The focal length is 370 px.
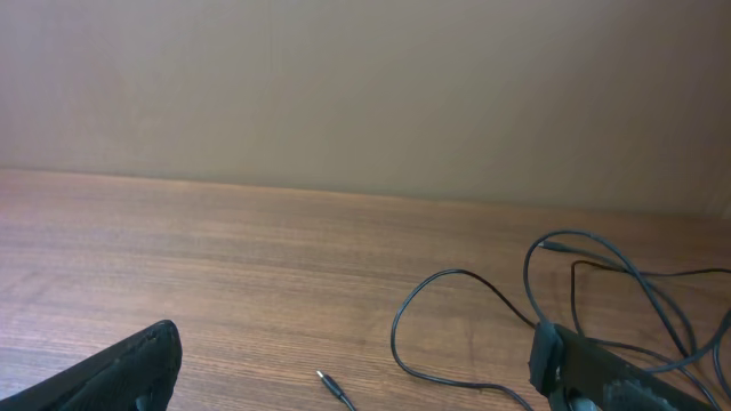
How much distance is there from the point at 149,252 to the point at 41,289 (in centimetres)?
10.6

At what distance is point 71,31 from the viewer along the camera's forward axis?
581 mm

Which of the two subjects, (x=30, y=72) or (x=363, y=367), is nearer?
(x=363, y=367)

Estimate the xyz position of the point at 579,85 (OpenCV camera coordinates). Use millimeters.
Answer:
(322, -177, 544)

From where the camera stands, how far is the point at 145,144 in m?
0.656

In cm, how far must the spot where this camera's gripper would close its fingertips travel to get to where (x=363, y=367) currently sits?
24.0

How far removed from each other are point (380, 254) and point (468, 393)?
208 mm

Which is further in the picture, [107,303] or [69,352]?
[107,303]

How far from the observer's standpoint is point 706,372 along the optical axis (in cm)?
31.6

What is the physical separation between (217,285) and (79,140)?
487 millimetres

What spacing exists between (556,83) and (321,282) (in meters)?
0.447

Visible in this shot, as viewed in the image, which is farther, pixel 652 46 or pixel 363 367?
pixel 652 46

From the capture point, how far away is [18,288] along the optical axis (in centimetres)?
38.9

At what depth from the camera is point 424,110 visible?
58.3 cm

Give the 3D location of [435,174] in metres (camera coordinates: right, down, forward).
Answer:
(0.125, -0.052, 0.630)

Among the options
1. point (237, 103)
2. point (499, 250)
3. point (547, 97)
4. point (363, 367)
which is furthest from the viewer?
point (237, 103)

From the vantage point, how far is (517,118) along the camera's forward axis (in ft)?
1.883

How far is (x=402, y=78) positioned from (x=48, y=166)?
68.0 cm

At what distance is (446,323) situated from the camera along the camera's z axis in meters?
0.361

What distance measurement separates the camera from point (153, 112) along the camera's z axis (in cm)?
62.7

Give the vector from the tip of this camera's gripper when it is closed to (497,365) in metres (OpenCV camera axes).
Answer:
(0.117, 0.104, 0.222)

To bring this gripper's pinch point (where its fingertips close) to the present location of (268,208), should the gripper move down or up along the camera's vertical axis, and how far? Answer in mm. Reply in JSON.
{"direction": "up", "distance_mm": 29}

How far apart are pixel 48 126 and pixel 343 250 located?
0.604 meters

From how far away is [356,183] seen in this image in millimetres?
650

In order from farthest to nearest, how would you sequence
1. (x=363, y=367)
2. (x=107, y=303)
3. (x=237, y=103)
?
(x=237, y=103) > (x=107, y=303) > (x=363, y=367)

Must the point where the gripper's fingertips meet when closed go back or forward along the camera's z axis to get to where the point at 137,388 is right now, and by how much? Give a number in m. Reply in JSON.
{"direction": "back", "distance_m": 0.017}

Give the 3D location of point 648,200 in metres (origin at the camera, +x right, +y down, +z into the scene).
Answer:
(0.475, -0.007, 0.608)
